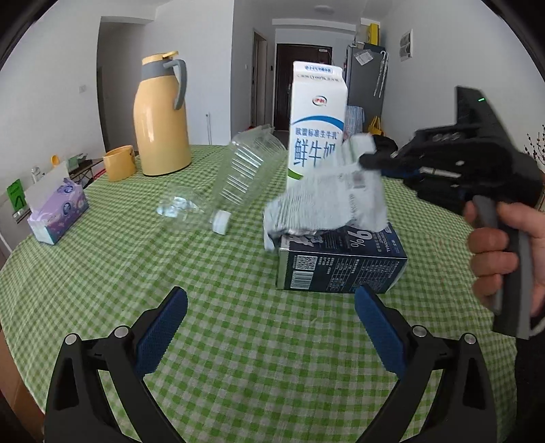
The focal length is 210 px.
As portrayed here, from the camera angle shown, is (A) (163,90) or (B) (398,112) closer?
(A) (163,90)

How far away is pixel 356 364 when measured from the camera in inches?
5.95

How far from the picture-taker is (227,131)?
8.578ft

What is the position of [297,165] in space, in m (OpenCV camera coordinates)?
(0.034, -0.080, 0.258)

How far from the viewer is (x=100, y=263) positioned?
0.226 meters

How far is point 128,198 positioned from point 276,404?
443mm

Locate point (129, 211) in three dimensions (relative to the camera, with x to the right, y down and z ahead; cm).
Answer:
(-26.4, -3.2, 32.9)

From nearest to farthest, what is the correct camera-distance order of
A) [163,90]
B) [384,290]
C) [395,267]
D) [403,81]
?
[395,267], [384,290], [163,90], [403,81]

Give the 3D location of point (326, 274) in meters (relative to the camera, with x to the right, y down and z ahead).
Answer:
(0.056, 0.045, 0.199)

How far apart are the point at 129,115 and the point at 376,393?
4.150m

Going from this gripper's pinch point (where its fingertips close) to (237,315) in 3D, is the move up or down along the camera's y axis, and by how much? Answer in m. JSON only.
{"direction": "down", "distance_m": 0.051}

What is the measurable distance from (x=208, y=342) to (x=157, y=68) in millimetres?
525

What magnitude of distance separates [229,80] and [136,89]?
1733mm

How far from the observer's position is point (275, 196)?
0.382 metres

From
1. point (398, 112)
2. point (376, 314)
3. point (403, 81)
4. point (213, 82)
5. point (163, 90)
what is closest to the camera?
point (376, 314)

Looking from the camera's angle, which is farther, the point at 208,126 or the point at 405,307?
the point at 208,126

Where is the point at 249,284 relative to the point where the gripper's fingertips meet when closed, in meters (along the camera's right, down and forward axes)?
(-0.022, 0.027, 0.095)

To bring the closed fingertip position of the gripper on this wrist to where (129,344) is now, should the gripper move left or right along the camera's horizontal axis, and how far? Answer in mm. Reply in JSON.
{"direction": "left", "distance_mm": 54}

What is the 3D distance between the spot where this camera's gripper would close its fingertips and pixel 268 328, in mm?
80

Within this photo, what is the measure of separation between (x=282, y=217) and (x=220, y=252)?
0.105m

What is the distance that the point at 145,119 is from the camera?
1.201 feet

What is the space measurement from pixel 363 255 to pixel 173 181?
416 millimetres

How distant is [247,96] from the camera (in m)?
2.844

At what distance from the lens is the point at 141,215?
32.1cm

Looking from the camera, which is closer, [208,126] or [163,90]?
[163,90]

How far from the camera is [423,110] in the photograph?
1173mm

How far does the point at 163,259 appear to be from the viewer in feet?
0.808
